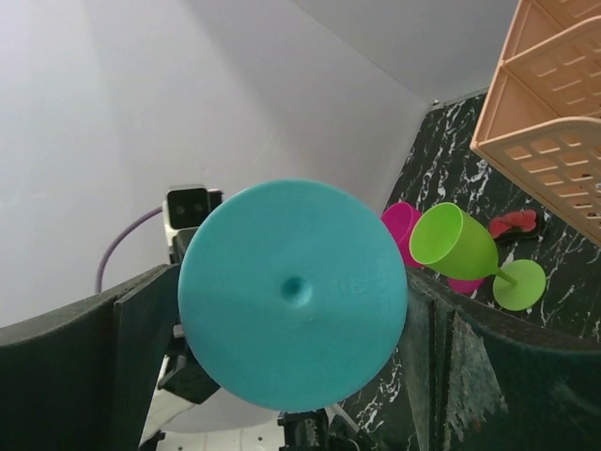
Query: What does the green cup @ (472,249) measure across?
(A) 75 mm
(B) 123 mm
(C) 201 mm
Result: A
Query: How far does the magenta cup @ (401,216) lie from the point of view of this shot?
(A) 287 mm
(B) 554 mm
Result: B
